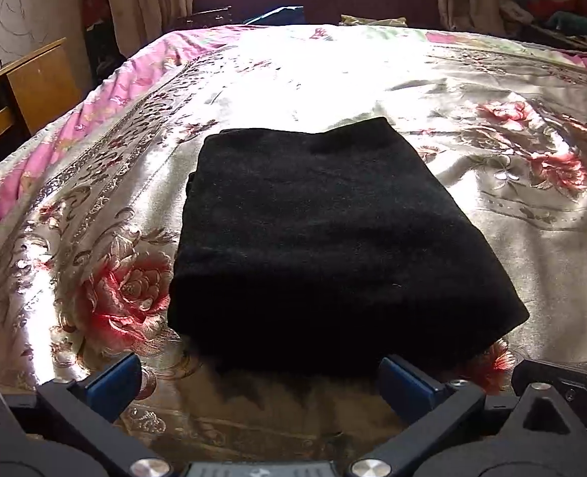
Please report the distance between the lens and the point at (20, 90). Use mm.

923 mm

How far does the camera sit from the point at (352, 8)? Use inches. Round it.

70 in

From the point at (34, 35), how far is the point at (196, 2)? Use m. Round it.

0.92 m

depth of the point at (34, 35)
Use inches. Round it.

57 in

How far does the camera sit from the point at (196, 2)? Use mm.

1802 mm

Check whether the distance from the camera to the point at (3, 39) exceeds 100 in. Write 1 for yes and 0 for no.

0

